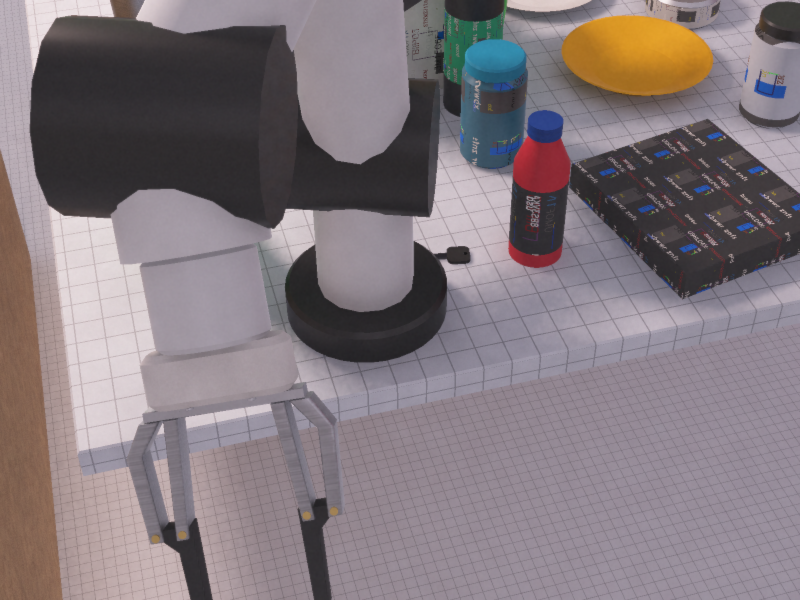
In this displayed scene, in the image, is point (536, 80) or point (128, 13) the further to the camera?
point (536, 80)

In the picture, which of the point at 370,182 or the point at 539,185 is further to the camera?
the point at 539,185

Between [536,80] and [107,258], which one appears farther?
[536,80]

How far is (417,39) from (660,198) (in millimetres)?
319

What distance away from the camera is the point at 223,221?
25.11 inches

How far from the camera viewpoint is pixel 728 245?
1.111 metres

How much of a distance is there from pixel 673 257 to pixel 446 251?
0.205 metres

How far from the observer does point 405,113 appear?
0.919 metres

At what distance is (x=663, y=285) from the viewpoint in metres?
1.118

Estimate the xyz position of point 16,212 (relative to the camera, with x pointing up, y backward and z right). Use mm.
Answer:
(147, -2101, -645)

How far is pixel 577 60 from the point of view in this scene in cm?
137.0

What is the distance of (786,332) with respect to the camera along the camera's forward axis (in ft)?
6.692

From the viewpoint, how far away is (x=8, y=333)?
1.656 m

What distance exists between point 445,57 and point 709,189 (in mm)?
307

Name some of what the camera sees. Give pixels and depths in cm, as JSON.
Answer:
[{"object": "key", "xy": [455, 255], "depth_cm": 114.6}, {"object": "bottle", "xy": [539, 193], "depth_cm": 107.9}]

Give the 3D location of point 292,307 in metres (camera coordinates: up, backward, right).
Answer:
(-0.006, -1.055, -0.091)

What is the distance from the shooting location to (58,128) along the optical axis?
618mm

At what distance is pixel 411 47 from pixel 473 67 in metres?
0.151
